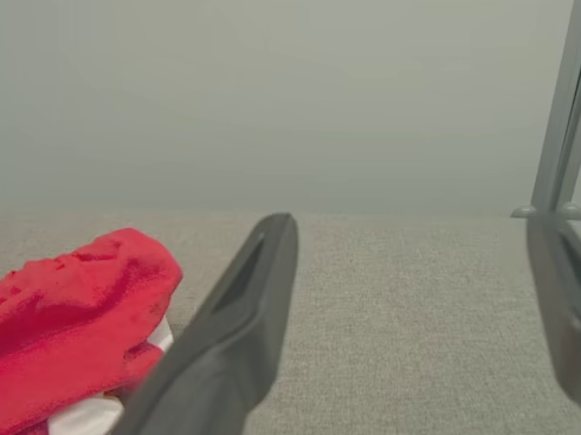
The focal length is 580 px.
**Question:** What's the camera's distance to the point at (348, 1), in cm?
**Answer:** 66.7 cm

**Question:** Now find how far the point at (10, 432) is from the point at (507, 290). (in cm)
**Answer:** 27.0 cm

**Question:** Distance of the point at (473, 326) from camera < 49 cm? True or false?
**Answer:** true

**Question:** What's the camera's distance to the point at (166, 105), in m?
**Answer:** 0.739 m

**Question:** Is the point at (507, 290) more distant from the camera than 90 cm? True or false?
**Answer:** false

